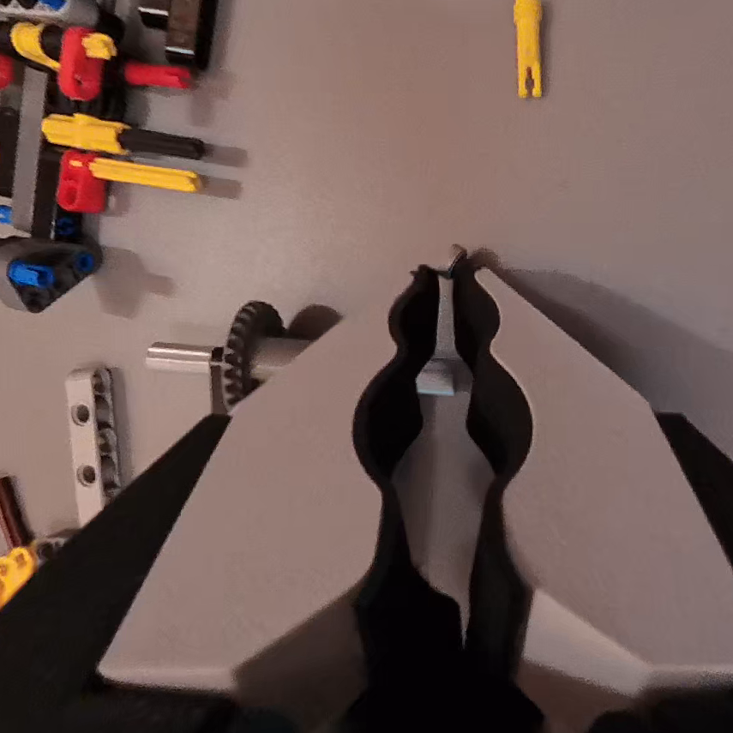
Depth to the spot at pixel column 27, row 646, please. (Unit: cm) A rough figure will do. Tell me briefly.
7 cm or so.
How far from the camera would you say the spot at pixel column 592, row 321 is? (Unit: cm) A rough figure will do. Tell me briefly.
Roughly 15 cm from the viewpoint.
Which is at a greater distance from the camera, the spot at pixel column 377, row 469 or the spot at pixel column 674, row 87? Answer in a sentence.
The spot at pixel column 674, row 87 sits farther back.
how far away is the spot at pixel column 368, row 352 from the camera in this shot
(Unit: cm) A rough figure will do. Tell me briefly.
Roughly 11 cm.
